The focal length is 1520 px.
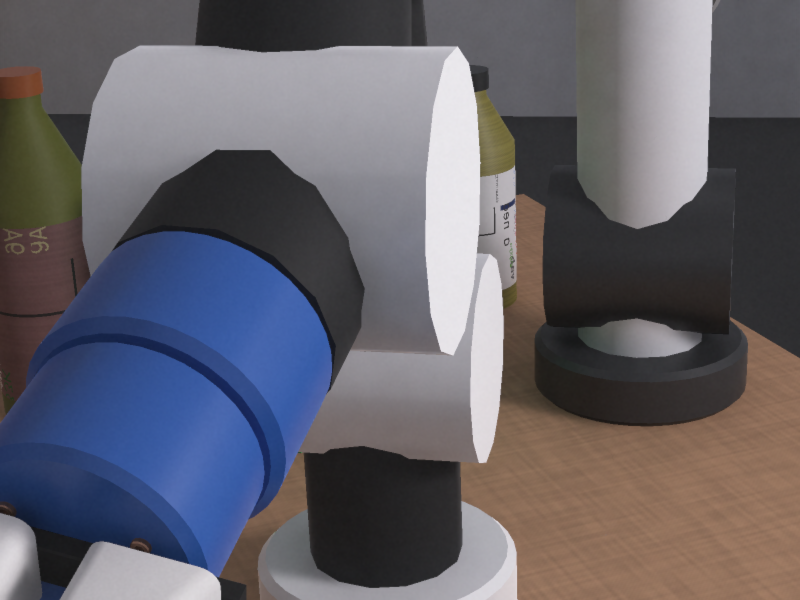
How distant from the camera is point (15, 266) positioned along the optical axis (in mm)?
920

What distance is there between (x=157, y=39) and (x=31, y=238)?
3.731 metres

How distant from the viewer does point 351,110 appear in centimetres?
43.2

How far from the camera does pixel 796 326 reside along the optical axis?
284.1 cm

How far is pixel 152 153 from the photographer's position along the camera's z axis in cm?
44.0

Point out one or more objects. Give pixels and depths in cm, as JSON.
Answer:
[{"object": "bottle", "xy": [34, 226], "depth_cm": 91.1}]

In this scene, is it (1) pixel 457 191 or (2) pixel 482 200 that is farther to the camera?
(2) pixel 482 200

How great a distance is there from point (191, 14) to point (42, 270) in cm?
368.4

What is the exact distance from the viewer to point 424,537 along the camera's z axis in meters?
0.693

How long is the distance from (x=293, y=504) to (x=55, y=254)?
21.9 cm

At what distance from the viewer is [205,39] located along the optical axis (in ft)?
1.598

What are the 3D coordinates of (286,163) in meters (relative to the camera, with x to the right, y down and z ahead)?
(-0.032, -0.039, 0.430)

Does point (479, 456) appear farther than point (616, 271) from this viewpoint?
No

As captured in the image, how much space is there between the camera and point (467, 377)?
638mm

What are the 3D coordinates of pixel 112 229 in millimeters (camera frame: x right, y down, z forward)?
(-84, -21, 443)

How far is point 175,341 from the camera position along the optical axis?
37.0cm

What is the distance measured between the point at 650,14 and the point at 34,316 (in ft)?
1.341

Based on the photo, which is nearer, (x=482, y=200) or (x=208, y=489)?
(x=208, y=489)
